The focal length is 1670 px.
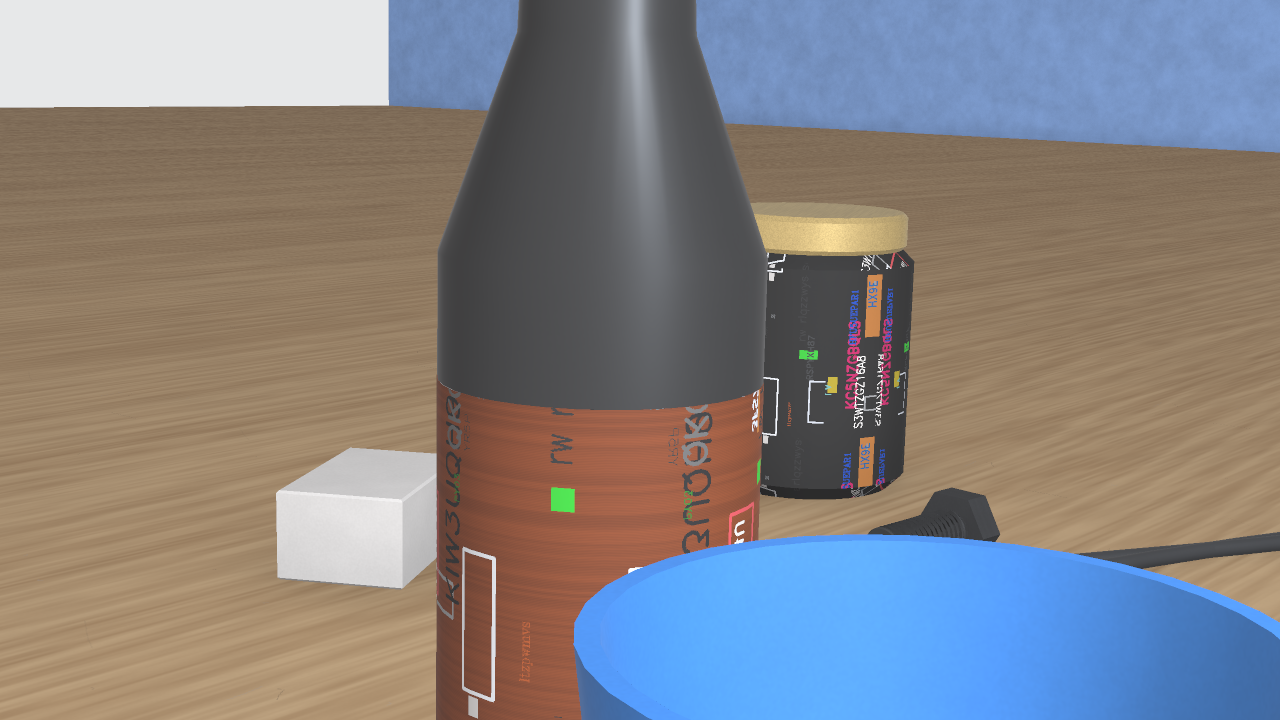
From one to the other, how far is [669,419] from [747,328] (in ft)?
0.075

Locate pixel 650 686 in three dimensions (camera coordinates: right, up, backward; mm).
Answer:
(1, -41, -211)

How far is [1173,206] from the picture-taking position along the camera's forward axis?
2.207 metres

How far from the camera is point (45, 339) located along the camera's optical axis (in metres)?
1.002

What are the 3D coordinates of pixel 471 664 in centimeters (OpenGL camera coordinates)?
(-3.0, -5.4, -29.6)

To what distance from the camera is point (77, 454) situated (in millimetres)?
720

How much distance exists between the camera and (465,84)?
5.621m

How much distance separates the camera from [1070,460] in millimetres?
752

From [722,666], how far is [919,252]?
1394 millimetres

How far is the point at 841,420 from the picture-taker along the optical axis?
66.3 cm

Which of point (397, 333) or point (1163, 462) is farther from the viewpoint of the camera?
point (397, 333)

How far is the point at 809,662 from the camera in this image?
0.229m

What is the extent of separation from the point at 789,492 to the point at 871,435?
0.040 meters

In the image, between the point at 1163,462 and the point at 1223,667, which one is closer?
the point at 1223,667

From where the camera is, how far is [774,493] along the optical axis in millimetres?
674

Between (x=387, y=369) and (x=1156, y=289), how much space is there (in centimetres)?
70.4

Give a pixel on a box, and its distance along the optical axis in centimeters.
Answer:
(359,520), 54.5 centimeters

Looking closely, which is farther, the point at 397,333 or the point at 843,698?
the point at 397,333
